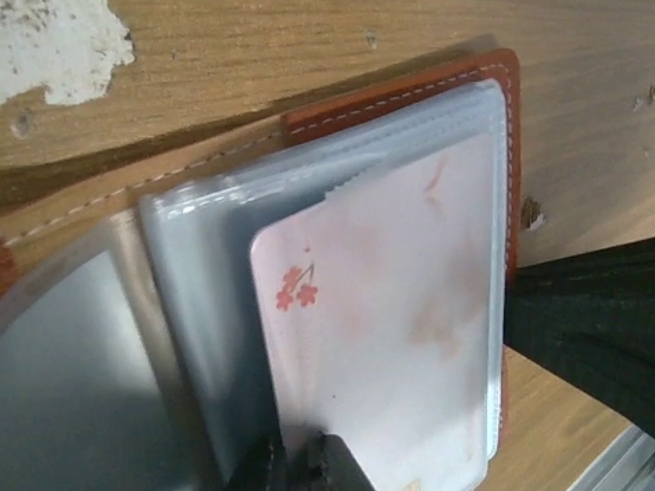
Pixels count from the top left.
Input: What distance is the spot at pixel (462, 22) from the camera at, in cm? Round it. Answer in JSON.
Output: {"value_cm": 11}
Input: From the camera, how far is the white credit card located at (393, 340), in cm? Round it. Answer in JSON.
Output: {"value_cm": 10}
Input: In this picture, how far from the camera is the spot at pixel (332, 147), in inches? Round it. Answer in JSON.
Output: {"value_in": 3}
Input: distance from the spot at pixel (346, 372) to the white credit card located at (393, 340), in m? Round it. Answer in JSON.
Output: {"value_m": 0.01}
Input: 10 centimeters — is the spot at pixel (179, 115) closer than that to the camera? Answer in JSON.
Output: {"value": true}
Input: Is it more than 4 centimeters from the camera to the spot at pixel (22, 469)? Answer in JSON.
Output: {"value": true}
